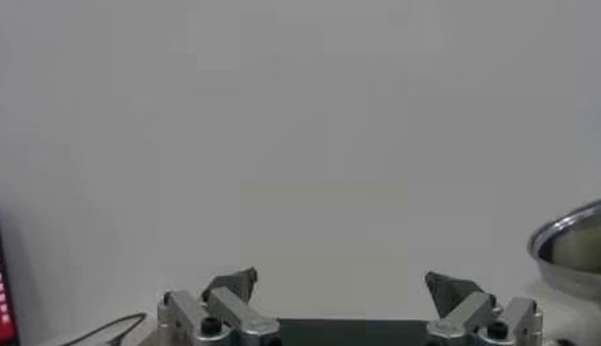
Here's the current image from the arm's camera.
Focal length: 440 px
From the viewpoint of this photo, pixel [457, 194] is 0.644m away.
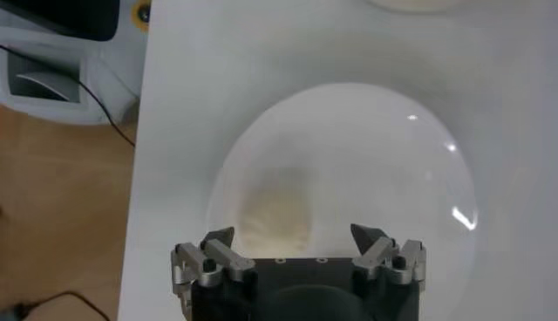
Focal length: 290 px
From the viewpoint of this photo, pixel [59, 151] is 0.980m away.
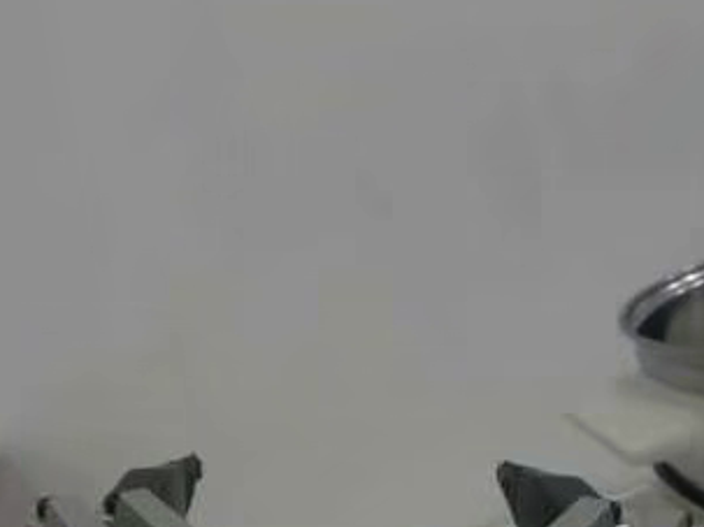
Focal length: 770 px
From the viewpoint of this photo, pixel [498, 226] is 0.666m away.
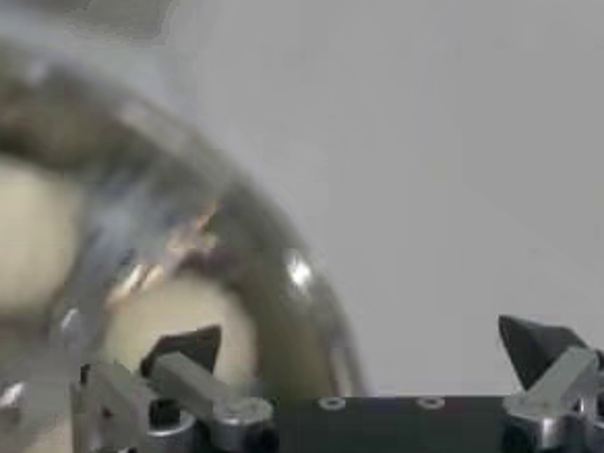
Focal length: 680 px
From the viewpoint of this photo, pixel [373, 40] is 0.616m away.
